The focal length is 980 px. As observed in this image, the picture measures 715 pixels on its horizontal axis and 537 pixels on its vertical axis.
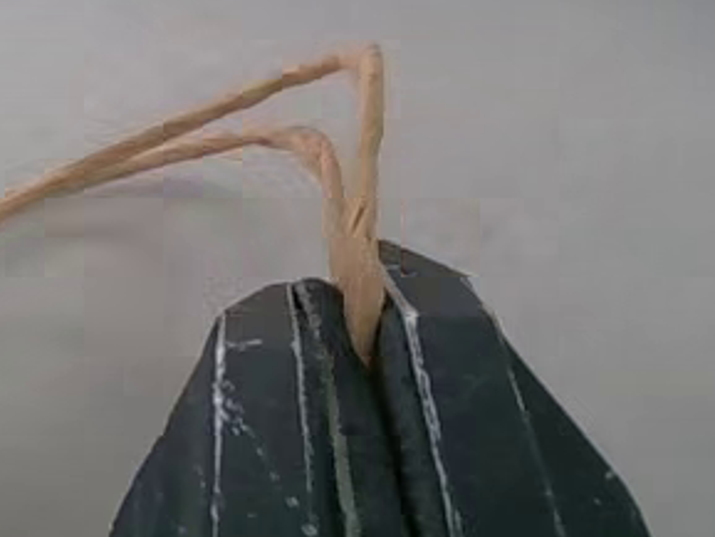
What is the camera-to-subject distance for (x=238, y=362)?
0.072 meters

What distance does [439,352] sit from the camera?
2.85 inches

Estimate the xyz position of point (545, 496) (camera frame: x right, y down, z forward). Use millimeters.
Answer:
(12, 14, 64)

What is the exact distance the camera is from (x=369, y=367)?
7.6cm

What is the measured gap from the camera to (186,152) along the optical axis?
13.4cm

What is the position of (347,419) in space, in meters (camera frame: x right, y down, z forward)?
(-0.001, 0.011, 0.070)

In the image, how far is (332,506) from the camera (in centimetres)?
6.3

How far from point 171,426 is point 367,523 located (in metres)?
0.016

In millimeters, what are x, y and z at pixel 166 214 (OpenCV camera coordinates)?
(-25, -7, 127)

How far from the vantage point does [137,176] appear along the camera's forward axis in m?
0.131

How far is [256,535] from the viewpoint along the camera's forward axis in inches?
2.31

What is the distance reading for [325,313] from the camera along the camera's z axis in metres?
0.081

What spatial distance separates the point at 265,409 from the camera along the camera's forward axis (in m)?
0.068
